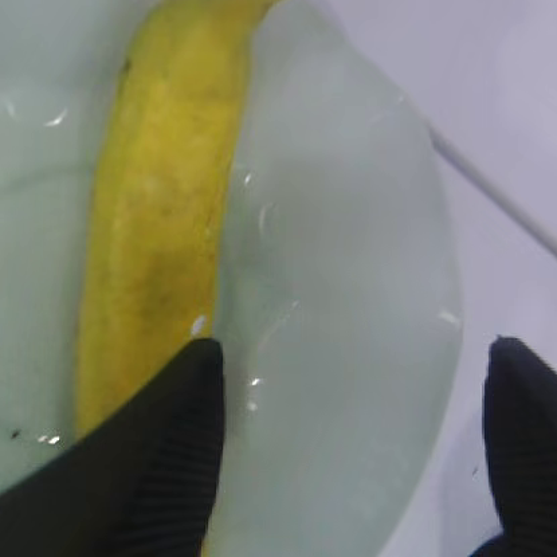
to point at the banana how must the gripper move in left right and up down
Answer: left: 5.5 cm, up: 1.2 cm
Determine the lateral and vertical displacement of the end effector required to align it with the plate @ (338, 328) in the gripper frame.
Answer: left: 0.5 cm, down: 5.0 cm
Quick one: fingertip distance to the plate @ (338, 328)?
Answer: about 11.6 cm
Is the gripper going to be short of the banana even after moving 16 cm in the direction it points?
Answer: no
